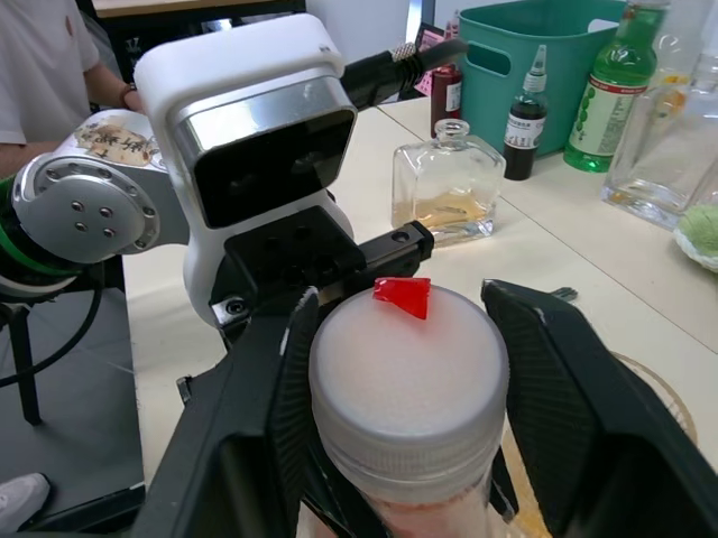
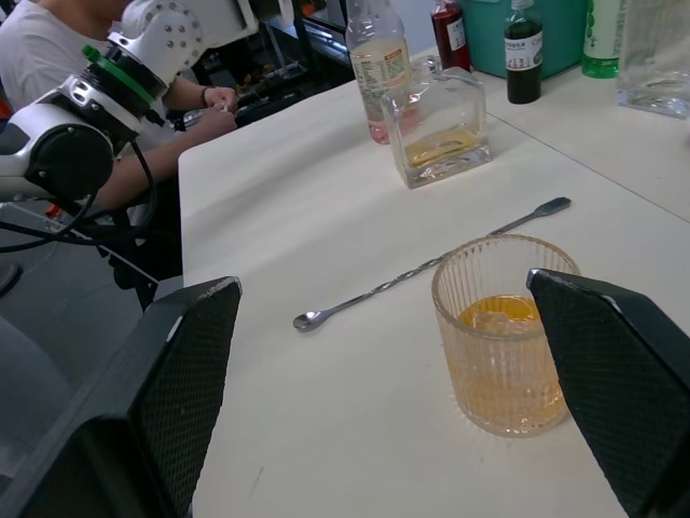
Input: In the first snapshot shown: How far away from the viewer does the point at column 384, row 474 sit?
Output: around 7.9 cm
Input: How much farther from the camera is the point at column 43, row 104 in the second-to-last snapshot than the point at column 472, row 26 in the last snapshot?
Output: 28.4 cm
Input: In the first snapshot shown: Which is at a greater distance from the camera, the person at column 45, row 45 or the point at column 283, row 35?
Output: the person at column 45, row 45
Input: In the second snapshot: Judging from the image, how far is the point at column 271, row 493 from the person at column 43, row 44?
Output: around 93.3 cm
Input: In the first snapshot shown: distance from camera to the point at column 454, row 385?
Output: around 7.7 cm
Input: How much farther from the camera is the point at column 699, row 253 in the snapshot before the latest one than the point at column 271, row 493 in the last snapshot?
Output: 13.1 cm
